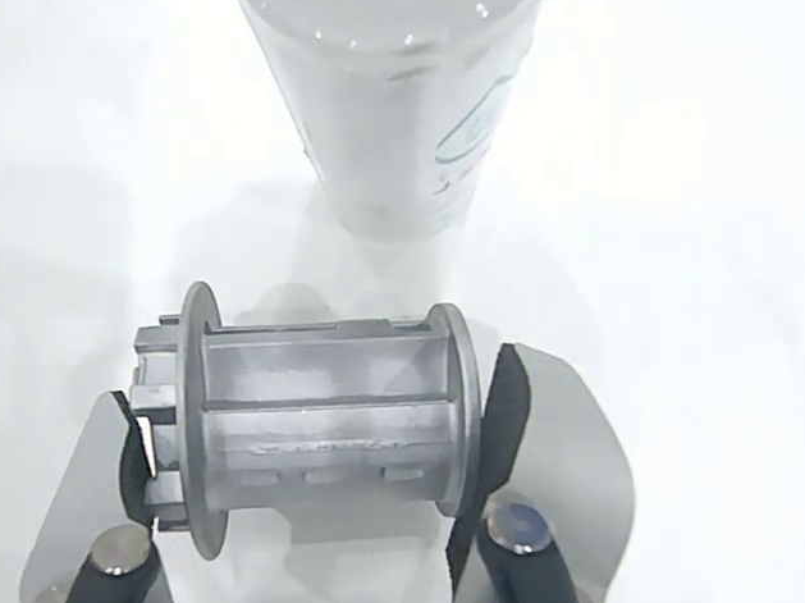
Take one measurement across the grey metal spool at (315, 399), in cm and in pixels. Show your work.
Real size: about 5.9 cm
Opposite edges: (145, 430), (479, 371)
Size in the image = sqrt((479 - 145)^2 + (430 - 371)^2) = 339 px
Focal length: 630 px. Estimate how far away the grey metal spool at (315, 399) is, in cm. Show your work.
Distance = focal length * real size / size in the image = 630 * 5.9 / 339 = 11.0 cm
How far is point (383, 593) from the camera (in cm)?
16.5
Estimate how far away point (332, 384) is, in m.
0.109
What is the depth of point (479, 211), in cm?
15.7
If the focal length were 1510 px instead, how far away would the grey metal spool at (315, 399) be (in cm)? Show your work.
Distance = focal length * real size / size in the image = 1510 * 5.9 / 339 = 26.3 cm
